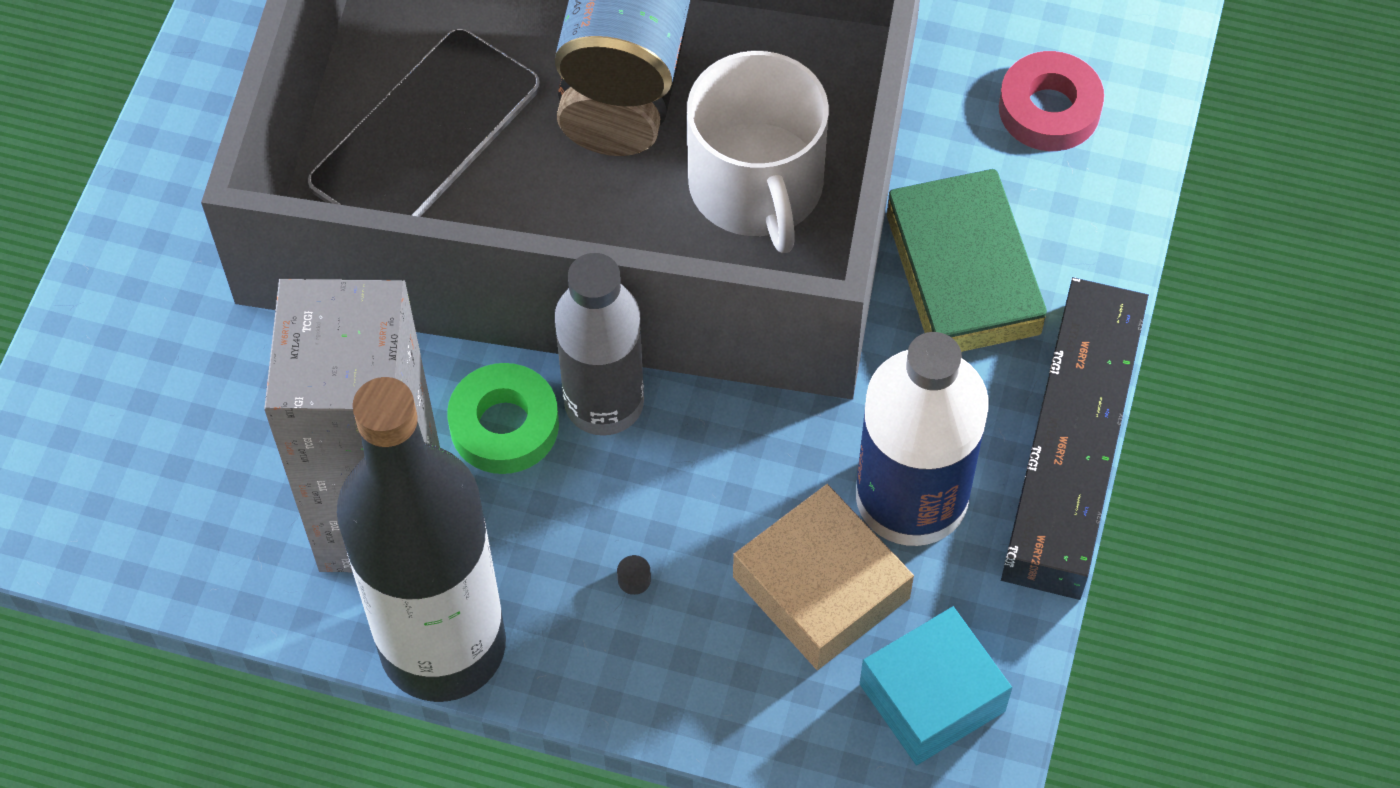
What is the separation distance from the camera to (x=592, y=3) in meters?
1.522

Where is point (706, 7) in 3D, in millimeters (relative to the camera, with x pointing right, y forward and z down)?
(4, 1696, -264)

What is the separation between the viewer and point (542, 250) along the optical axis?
1.466 metres

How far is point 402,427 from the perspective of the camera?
121.0 cm

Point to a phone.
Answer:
(426,128)

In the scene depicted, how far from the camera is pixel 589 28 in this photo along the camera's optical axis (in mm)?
1513

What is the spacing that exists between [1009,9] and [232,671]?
1.155 metres

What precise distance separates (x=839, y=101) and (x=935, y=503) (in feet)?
1.089

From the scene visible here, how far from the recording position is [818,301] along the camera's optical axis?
145.7cm

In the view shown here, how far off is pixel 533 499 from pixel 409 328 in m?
0.188

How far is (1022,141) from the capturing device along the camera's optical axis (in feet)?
5.392

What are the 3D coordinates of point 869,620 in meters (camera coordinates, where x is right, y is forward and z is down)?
(0.100, 1.464, 0.134)

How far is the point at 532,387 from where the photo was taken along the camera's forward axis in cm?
153.8

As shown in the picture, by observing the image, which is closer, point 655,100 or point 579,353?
point 579,353

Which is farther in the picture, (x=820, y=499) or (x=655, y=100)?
(x=655, y=100)

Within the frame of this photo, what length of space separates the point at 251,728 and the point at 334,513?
1.067 m

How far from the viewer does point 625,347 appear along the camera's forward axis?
1.458 meters

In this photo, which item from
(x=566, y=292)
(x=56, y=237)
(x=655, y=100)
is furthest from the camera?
(x=56, y=237)

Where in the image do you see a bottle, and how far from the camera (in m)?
(920, 442), 1.396 m
